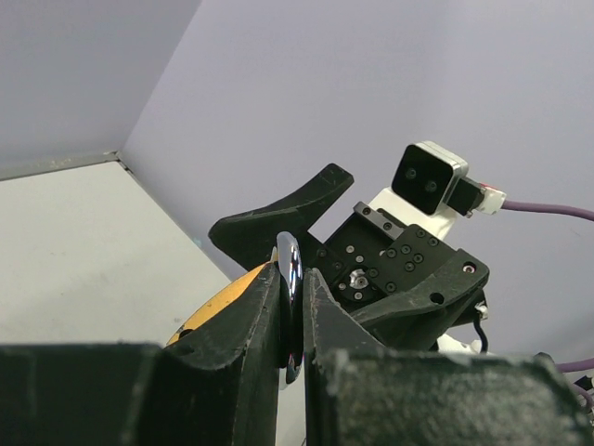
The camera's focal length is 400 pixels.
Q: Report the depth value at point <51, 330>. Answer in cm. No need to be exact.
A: about 59 cm
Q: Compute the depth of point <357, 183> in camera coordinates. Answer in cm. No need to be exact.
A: about 78 cm
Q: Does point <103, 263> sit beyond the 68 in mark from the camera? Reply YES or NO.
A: NO
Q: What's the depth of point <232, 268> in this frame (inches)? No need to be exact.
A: about 37 in
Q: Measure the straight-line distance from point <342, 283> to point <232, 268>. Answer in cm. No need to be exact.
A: about 69 cm
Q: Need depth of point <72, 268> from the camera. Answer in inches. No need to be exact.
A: about 27 in
